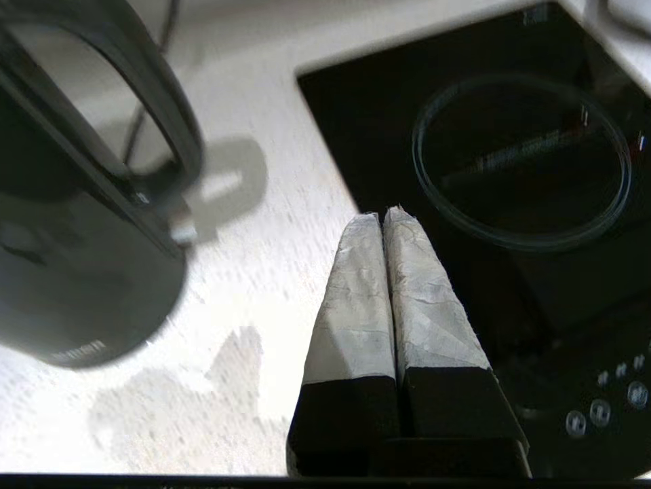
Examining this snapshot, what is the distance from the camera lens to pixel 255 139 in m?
0.419

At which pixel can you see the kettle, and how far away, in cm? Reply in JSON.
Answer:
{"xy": [9, 225], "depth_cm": 20.3}

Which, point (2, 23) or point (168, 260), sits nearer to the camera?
point (2, 23)

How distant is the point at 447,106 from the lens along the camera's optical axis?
41.8 cm

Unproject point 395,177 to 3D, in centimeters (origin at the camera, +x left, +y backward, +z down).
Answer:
(-6.1, -38.4, -5.8)

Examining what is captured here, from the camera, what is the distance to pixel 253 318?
0.340m

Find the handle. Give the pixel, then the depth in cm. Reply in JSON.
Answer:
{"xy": [178, 135], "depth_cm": 23.9}

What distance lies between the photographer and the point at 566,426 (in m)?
0.286

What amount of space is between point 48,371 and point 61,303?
0.114 m

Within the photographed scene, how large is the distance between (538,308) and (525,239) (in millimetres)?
58

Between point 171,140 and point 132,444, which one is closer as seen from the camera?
point 171,140

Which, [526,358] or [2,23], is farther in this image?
[526,358]

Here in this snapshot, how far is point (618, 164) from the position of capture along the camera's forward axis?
377 mm

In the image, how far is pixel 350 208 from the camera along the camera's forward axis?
0.377m

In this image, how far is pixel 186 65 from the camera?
0.460 m

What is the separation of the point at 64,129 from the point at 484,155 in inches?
12.57

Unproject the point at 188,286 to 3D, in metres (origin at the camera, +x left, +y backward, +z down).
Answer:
(0.109, -0.355, 0.033)

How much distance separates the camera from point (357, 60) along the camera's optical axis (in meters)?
0.453

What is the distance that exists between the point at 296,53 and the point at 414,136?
16.2 centimetres
